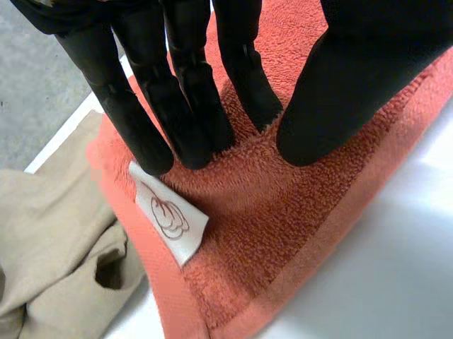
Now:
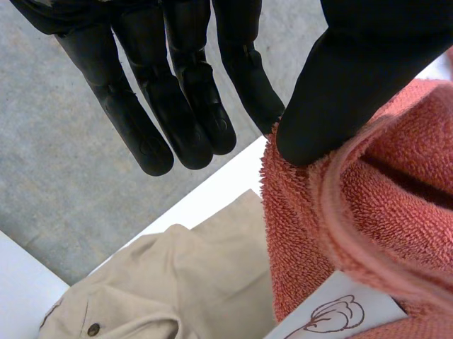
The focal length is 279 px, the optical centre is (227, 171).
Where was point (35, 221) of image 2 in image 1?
out of view
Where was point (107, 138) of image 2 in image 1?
out of view
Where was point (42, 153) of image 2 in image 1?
out of view
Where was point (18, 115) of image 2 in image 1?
out of view
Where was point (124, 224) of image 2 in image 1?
out of view
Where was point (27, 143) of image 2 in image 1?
out of view
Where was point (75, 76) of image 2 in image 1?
out of view
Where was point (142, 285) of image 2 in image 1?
out of view
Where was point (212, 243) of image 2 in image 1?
[47, 175]
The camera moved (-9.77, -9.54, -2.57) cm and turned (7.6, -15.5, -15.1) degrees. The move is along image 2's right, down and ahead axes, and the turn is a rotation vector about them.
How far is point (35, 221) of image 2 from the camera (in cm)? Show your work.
Match in image 1: out of view, so can't triangulate
Depth by eye ≈ 56.8 cm
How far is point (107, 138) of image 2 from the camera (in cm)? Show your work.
Match in image 1: out of view, so can't triangulate
Depth by eye ≈ 57.6 cm
